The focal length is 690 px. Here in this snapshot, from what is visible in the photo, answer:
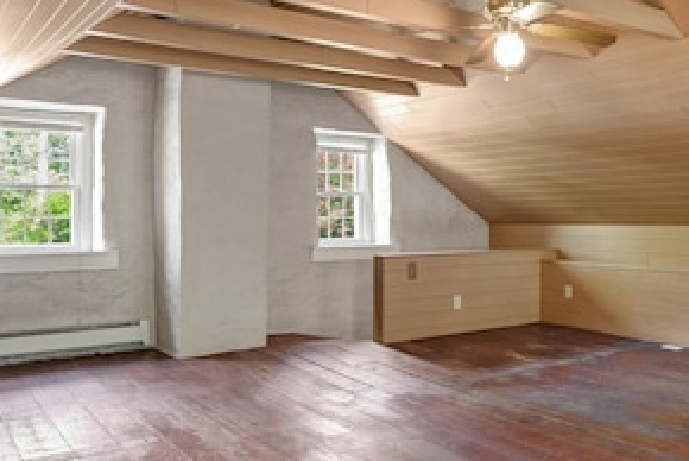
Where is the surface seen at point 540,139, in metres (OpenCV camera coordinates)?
(1.53, -0.71, 5.18)

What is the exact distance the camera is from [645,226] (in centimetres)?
587

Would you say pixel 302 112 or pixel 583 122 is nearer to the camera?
pixel 583 122

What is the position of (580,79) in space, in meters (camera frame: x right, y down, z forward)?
(1.55, -0.98, 4.32)

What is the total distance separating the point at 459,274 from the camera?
6074 mm

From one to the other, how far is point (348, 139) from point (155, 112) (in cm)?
178

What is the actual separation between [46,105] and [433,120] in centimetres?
289

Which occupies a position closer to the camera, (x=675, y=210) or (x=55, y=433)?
(x=55, y=433)

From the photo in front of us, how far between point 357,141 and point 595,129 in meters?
2.41

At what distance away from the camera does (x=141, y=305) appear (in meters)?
5.44

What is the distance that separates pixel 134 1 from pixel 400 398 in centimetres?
250

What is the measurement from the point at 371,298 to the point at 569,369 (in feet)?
7.23

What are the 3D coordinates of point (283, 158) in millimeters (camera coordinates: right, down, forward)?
(-481, -616, 5955)

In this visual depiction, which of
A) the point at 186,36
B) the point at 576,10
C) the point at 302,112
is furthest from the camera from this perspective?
the point at 302,112

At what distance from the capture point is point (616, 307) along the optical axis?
5822 millimetres

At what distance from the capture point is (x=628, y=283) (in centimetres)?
572

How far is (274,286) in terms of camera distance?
5947mm

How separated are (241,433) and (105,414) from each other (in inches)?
32.7

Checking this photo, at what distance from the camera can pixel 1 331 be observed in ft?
16.2

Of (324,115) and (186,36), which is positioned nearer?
(186,36)

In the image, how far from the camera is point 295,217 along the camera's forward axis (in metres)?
6.04

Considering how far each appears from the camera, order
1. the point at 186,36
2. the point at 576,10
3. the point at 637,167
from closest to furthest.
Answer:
the point at 576,10 → the point at 186,36 → the point at 637,167

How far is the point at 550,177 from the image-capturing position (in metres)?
5.72
